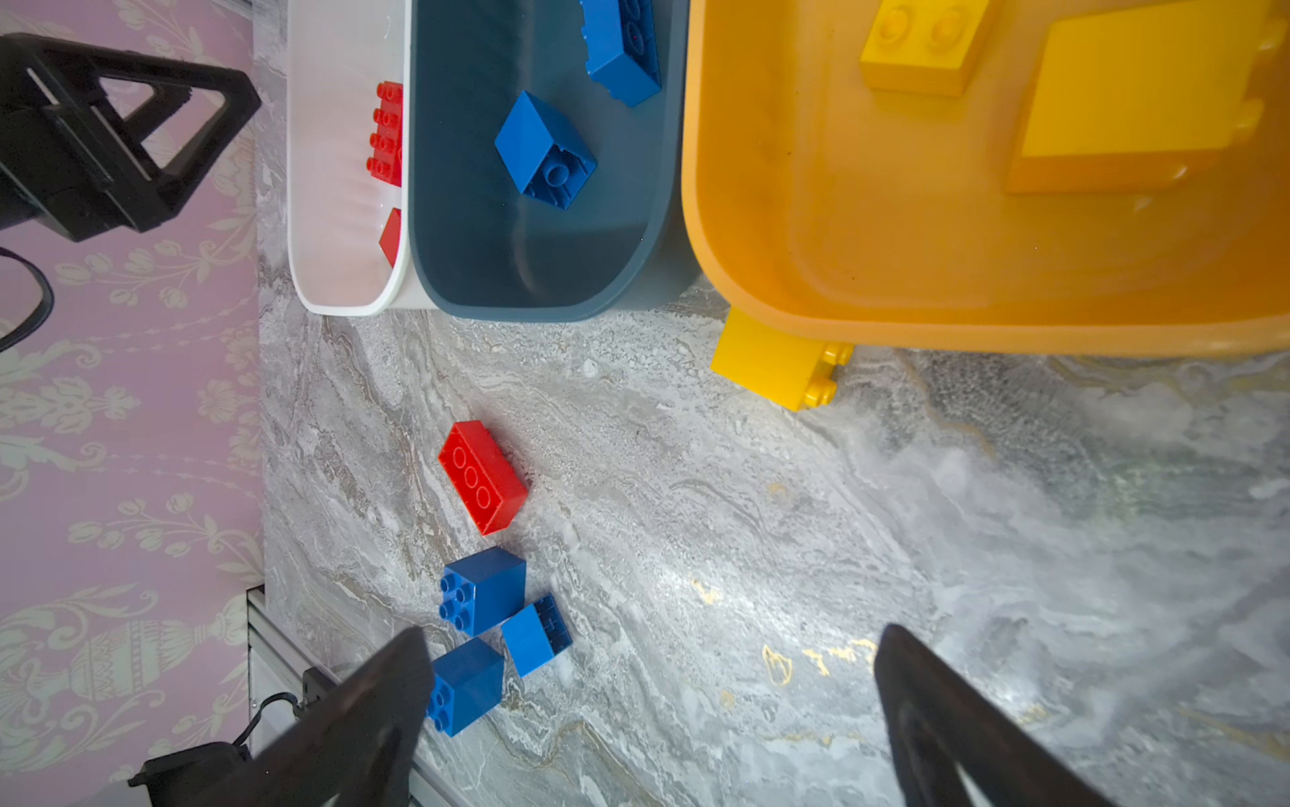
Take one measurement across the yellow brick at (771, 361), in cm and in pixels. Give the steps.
Real size ≈ 4.6 cm
Opposite edges: (718, 345), (834, 381)
Apparent size = √((834 − 718)² + (381 − 345)²) = 121 px
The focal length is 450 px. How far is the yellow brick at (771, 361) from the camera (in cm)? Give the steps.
Depth = focal length × real size ÷ apparent size = 450 × 4.6 ÷ 121 = 17.1 cm
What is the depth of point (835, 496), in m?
0.19
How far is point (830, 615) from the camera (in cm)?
19.0
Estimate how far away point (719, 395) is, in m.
0.21
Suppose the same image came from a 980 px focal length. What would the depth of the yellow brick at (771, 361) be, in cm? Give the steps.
Depth = focal length × real size ÷ apparent size = 980 × 4.6 ÷ 121 = 37.3 cm
